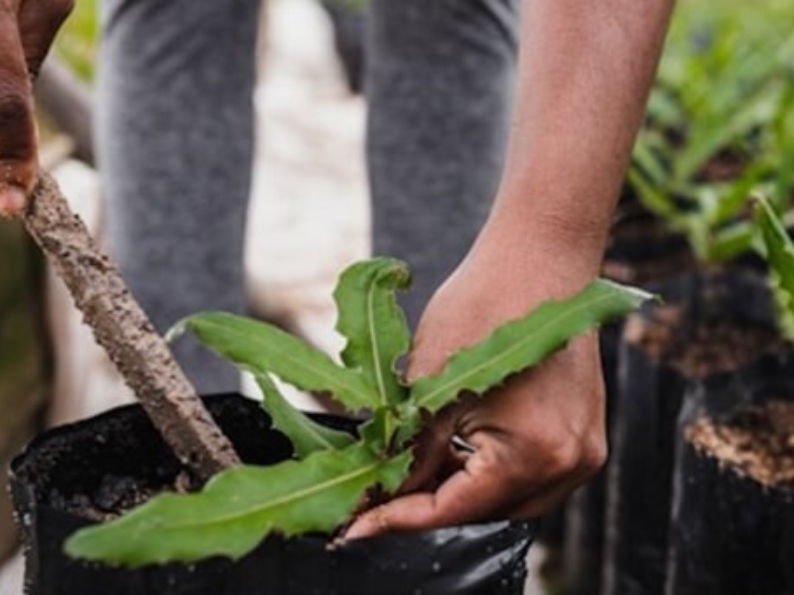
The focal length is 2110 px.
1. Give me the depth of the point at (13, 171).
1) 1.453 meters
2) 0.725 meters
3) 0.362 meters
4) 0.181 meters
2
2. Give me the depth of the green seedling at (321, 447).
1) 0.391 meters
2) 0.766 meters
2
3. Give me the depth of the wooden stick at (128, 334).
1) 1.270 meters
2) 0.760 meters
2
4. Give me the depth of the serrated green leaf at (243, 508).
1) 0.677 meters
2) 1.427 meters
1
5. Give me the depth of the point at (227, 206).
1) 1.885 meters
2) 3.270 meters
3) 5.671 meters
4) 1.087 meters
4
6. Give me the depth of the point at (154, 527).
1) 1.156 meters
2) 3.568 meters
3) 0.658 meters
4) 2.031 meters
3
